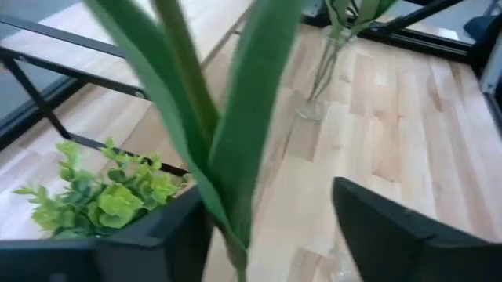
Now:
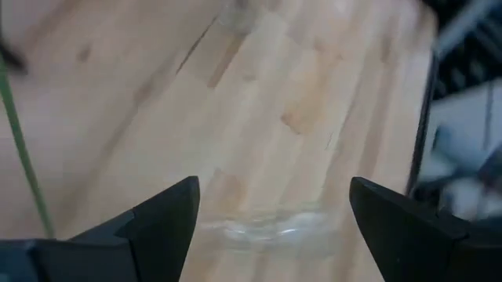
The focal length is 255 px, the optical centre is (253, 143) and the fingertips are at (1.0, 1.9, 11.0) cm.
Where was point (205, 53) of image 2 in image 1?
[298, 139]
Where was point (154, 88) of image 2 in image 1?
[271, 171]
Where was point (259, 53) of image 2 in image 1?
[335, 130]
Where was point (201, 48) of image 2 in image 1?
[294, 137]
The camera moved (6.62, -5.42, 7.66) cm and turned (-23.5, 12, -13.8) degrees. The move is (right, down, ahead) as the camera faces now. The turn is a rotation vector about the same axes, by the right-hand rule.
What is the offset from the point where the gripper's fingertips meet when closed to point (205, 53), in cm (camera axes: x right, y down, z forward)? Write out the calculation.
Same point in image 1: (298, 139)
Lens distortion: small
With the camera's turn undone = (298, 139) rotated by (23.5, -12, 13.8) degrees = (258, 35)
Disparity in x = 258 − 205 = 53 px
Pixels from centre = 258 − 253 = 5 px
Depth = (focal length × move right − pixels from centre × move ahead) ÷ disparity = (255 × 6.62 − 5 × 7.66) ÷ 53 = (1688.1 − 38.3) ÷ 53 = 1649.8 ÷ 53 = 31.1 cm
Right of the camera = (x − centre x) × depth ÷ focal length = (205 − 253) × 31.1 ÷ 255 = -5.9 cm
Down from the camera = (y − centre y) × depth ÷ focal length = (53 − 143) × 31.1 ÷ 255 = -11.0 cm
Offset = (right, down, depth) − fingertips = (-5.9, -11.0, 31.1) − (1.0, 1.9, 11.0) = (-6.9, -12.9, 20.1) cm
Would closing now pinch that exact spot? no
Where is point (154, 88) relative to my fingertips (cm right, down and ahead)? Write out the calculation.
Same point in image 1: (271, 171)
Lens distortion: small
With the camera's turn undone = (271, 171) rotated by (23.5, -12, 13.8) degrees = (222, 61)
Disparity in x = 222 − 154 = 68 px
Pixels from centre = 222 − 253 = -31 px
Depth = (focal length × move right − pixels from centre × move ahead) ÷ disparity = (255 × 6.62 − (-31) × 7.66) ÷ 68 = (1688.1 − (-237.46)) ÷ 68 = 1925.56 ÷ 68 = 28.3 cm
Right of the camera = (x − centre x) × depth ÷ focal length = (154 − 253) × 28.3 ÷ 255 = -11.0 cm
Down from the camera = (y − centre y) × depth ÷ focal length = (88 − 143) × 28.3 ÷ 255 = -6.1 cm
Offset = (right, down, depth) − fingertips = (-11.0, -6.1, 28.3) − (1.0, 1.9, 11.0) = (-12.0, -8.0, 17.3) cm
Would closing now pinch that exact spot? no
